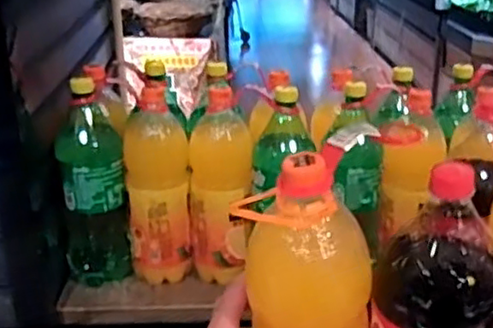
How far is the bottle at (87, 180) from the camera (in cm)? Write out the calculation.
Endpoints: (81, 75), (99, 285)
Physical span ≈ 29.4 cm
Span in pixels = √((99 - 81)² + (285 - 75)²) = 211 px
Focal length ≈ 660 px
Depth = focal length × physical span / span in pixels = 660 × 29.4 / 211 = 92.0 cm
